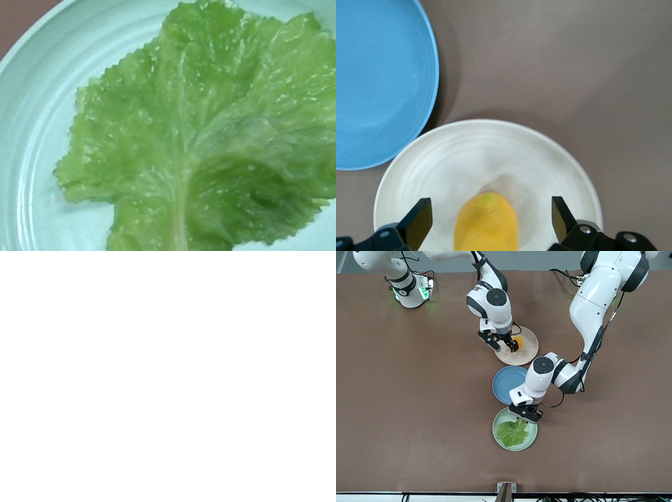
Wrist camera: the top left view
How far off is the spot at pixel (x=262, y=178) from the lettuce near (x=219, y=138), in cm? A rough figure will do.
about 2 centimeters
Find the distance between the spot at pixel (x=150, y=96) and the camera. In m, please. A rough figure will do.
about 0.19 meters
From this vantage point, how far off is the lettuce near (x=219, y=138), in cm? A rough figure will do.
about 17 centimeters
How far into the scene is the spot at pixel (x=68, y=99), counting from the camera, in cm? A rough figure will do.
about 20 centimeters
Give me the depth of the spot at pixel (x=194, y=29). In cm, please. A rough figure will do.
about 20 centimeters
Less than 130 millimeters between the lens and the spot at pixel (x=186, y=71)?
nope
